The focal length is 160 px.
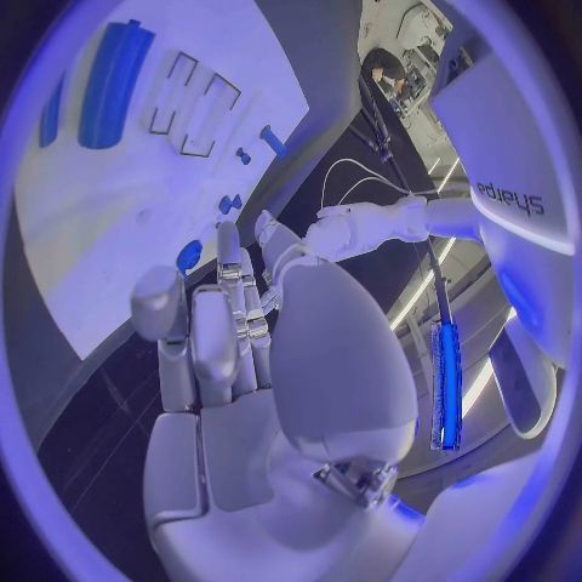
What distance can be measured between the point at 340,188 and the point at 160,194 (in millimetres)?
789

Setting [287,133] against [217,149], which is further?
[287,133]

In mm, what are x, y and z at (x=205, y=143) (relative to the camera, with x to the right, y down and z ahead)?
(-80, -118, 126)

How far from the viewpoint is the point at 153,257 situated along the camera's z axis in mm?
198

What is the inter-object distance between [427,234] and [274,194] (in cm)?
49.8

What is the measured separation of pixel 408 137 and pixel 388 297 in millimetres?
1110

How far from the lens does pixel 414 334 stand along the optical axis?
199.0cm

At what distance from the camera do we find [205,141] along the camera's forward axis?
0.406 ft

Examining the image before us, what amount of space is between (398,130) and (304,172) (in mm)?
1110

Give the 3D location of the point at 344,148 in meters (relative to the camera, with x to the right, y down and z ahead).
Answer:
(0.282, -0.539, 0.628)

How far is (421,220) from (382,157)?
1.140 feet

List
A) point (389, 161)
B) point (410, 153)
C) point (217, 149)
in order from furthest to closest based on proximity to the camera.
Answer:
point (410, 153)
point (389, 161)
point (217, 149)

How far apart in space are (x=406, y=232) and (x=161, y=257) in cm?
59.1

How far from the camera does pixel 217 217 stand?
0.296 m

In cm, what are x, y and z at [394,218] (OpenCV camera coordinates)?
(30.8, -16.2, 38.0)

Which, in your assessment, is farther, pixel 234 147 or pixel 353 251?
pixel 353 251

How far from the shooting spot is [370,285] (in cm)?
98.3

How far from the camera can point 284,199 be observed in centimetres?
65.2

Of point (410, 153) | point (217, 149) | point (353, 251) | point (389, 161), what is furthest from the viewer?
point (410, 153)

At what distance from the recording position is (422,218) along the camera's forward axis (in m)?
0.360

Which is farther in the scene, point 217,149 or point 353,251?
point 353,251

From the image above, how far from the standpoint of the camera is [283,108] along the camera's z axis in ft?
0.631

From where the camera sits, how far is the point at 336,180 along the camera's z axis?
0.715m
